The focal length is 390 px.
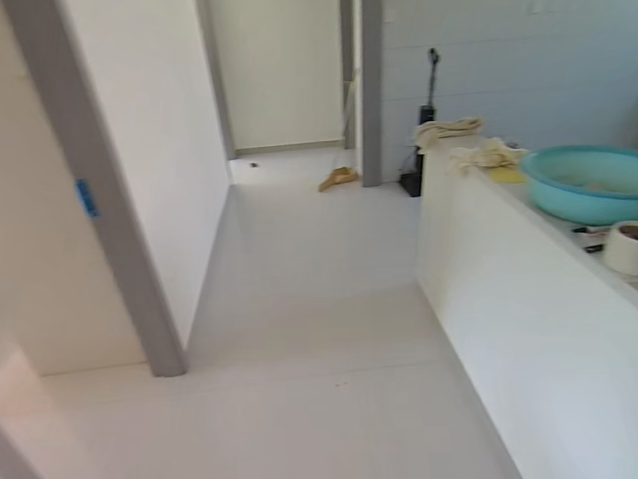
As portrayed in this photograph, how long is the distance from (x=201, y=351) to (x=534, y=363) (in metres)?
1.50

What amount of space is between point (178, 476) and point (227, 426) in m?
0.29

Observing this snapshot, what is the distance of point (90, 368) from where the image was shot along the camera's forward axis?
5.975ft

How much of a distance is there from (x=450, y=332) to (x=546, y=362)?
580 mm

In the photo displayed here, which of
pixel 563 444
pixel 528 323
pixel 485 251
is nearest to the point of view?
pixel 563 444

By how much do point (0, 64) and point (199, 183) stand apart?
100.7 cm

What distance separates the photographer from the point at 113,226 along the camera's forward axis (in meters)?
1.43

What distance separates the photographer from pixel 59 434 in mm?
1754

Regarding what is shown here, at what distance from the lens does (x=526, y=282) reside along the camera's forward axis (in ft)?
3.92

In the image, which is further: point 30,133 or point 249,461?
point 249,461

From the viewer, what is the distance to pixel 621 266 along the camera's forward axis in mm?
802

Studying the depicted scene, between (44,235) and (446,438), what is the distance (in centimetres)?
185.9

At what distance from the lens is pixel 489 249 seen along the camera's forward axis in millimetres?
1406

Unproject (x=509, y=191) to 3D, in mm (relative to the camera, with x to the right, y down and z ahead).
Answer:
(617, -156, 1254)

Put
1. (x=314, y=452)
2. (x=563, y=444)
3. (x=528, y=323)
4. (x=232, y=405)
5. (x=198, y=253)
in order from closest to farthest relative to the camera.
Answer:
1. (x=563, y=444)
2. (x=528, y=323)
3. (x=314, y=452)
4. (x=232, y=405)
5. (x=198, y=253)

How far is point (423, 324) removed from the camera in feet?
5.53

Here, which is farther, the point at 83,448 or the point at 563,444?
the point at 83,448

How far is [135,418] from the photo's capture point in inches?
72.16

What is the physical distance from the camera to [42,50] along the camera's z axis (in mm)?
1108

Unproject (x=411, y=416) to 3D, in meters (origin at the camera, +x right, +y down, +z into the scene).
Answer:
(0.377, 0.723, 1.578)

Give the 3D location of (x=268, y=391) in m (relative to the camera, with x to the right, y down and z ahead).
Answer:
(-0.254, 0.759, 1.940)

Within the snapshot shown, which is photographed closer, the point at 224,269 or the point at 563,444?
the point at 563,444

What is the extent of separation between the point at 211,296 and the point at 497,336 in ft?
4.54
